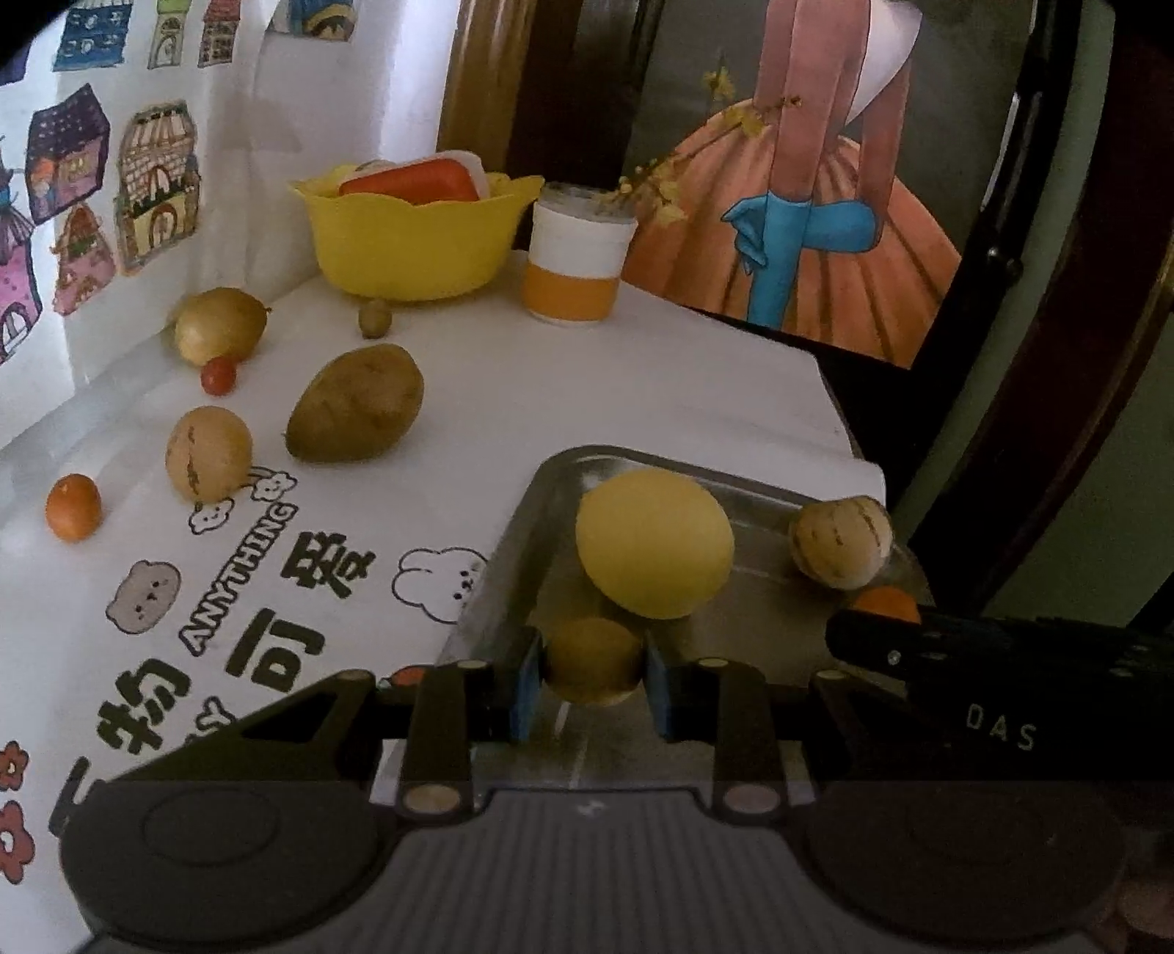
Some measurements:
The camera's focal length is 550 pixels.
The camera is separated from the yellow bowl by 0.34 m.
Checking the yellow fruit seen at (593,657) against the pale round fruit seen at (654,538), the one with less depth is the yellow fruit.
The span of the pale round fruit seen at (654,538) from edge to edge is 0.05 m.
